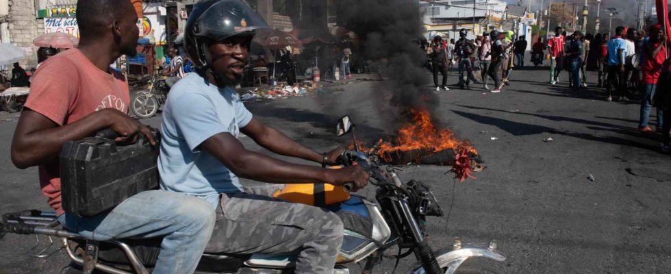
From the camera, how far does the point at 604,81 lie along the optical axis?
16828 mm

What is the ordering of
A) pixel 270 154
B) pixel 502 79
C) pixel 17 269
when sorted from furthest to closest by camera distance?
pixel 502 79
pixel 270 154
pixel 17 269

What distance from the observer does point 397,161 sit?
6.78 m

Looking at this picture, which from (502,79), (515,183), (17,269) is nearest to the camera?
(17,269)

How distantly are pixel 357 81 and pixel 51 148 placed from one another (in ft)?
52.1

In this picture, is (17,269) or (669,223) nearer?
(17,269)

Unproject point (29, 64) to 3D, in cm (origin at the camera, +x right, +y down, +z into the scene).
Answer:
(-1712, -408, 2658)

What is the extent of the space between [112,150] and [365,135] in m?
6.64

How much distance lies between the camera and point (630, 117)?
1053 cm

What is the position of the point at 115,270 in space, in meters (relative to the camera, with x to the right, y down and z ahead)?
(-1.02, 0.62, 2.20)

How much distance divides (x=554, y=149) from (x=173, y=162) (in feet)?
22.7

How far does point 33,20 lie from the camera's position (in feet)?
87.0

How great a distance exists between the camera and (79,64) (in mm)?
2365

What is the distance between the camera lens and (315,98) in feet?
51.9

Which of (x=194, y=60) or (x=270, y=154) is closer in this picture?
(x=194, y=60)

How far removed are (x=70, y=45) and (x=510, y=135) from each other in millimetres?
12878

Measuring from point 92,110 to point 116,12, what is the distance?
1.78ft

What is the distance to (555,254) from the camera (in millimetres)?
3914

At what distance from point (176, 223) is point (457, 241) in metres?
1.36

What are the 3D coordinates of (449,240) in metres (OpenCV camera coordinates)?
(1.01, 0.92, 4.21)

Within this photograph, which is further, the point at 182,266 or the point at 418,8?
the point at 418,8

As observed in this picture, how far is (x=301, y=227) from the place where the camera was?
218cm

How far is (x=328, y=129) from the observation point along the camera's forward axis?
973cm
